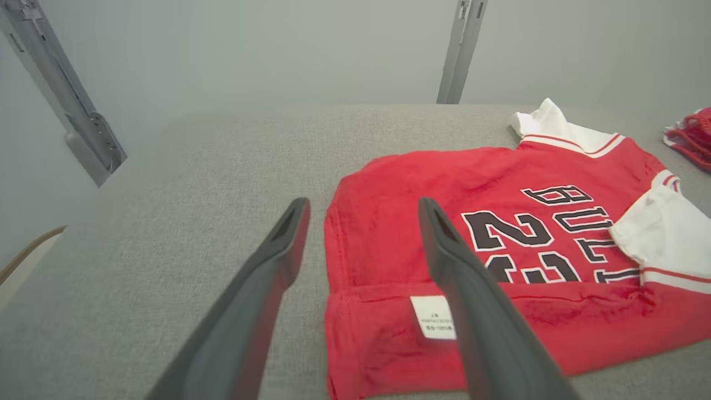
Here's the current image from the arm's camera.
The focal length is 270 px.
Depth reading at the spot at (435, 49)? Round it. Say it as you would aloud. Seventy-one centimetres.
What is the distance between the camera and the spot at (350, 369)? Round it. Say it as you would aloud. Sixteen centimetres.
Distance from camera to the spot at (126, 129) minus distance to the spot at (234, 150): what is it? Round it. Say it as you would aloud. Forty-one centimetres.
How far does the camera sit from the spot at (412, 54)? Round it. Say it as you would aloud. Seventy-one centimetres.
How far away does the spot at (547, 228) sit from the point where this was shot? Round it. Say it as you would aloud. Twenty-six centimetres.
